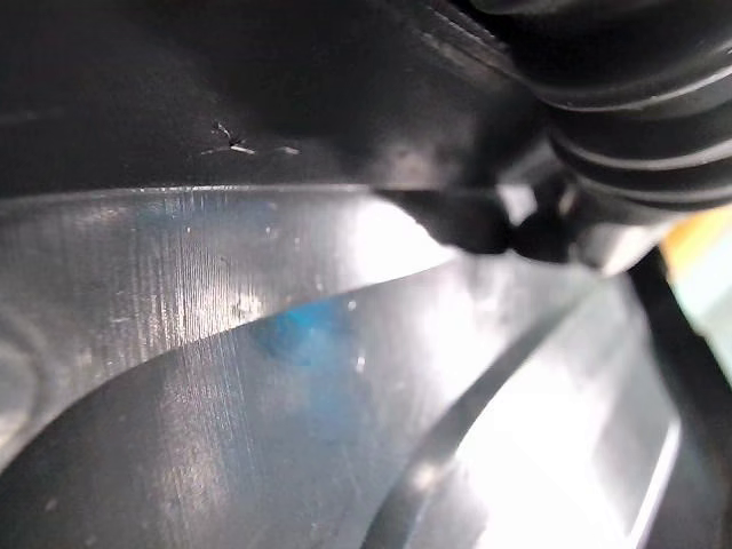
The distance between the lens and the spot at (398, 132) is 8 centimeters.
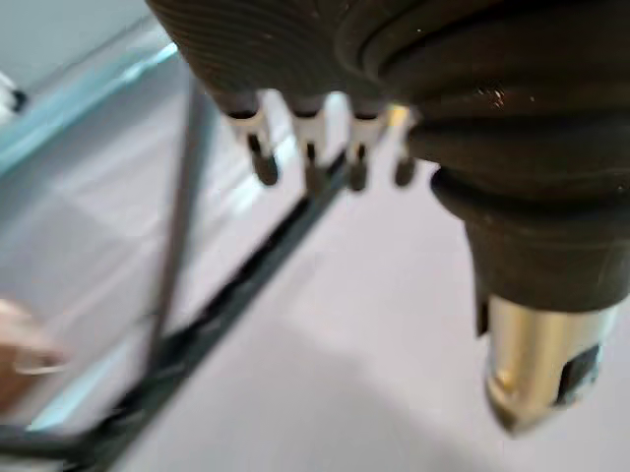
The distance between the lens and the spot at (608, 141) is 4 centimeters.
